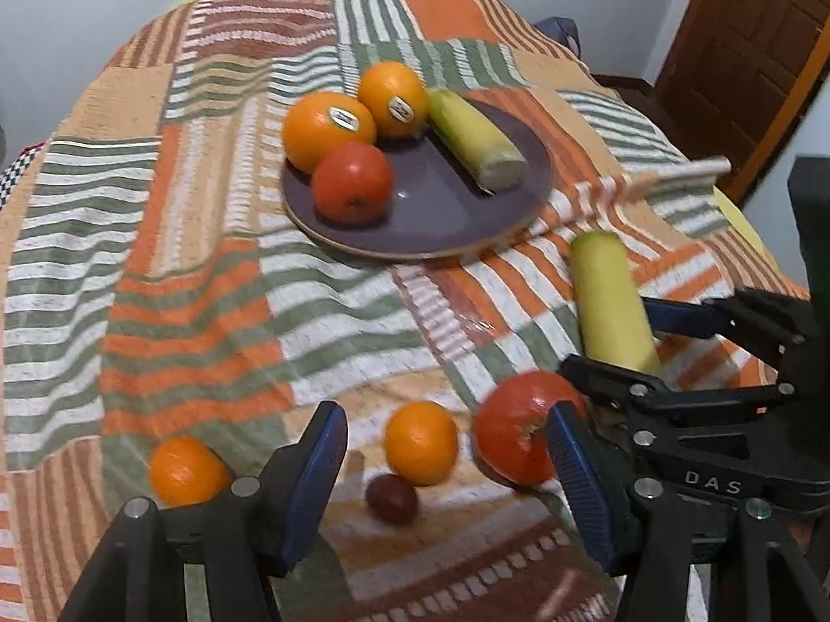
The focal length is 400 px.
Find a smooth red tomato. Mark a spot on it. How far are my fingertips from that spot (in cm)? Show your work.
Where the fingertips would meet: at (449, 410), depth ≈ 13.1 cm
Smooth red tomato: at (511, 419), depth ≈ 14.2 cm
Ahead = object depth − fingertip depth = 14.2 − 13.1 = 1.1 cm
Right of the fingertips ≈ 2.3 cm
Down from the fingertips ≈ 0.7 cm
Distance = √(ahead² + right² + down²) = √(1.1² + 2.3² + 0.7²) = 2.6 cm
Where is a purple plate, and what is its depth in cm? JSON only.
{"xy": [439, 215], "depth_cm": 25.3}
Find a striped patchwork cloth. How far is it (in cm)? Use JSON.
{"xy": [143, 294], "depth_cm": 19.5}
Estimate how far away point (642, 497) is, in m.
0.068
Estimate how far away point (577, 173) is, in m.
0.297
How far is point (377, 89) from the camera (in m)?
0.252
